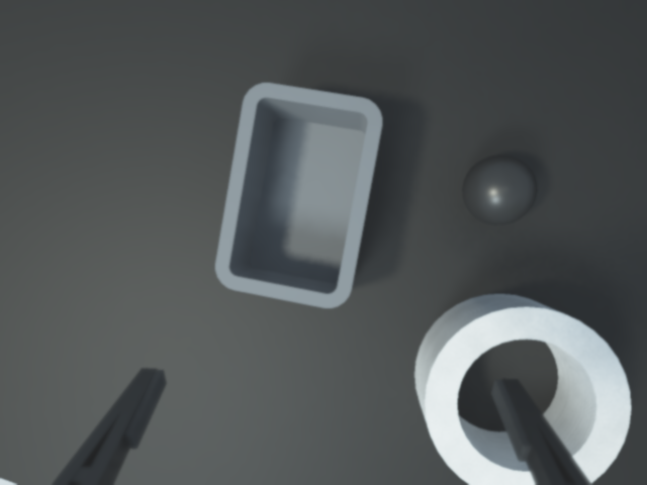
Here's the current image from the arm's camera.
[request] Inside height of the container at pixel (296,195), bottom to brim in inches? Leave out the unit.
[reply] 1.9
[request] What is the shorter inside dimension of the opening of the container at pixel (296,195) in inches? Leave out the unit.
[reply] 2.5
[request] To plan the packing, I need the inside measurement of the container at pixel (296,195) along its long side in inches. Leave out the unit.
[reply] 4.0
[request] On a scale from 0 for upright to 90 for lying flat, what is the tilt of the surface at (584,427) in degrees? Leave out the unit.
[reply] 0
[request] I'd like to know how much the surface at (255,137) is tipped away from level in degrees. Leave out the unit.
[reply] 89
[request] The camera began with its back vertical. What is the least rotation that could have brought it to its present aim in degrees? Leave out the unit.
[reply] 85
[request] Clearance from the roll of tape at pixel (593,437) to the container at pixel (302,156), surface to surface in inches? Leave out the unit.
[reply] 2.4
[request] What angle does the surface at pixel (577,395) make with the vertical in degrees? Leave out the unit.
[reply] 0
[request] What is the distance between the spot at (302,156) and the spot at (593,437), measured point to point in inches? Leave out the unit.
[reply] 9.4
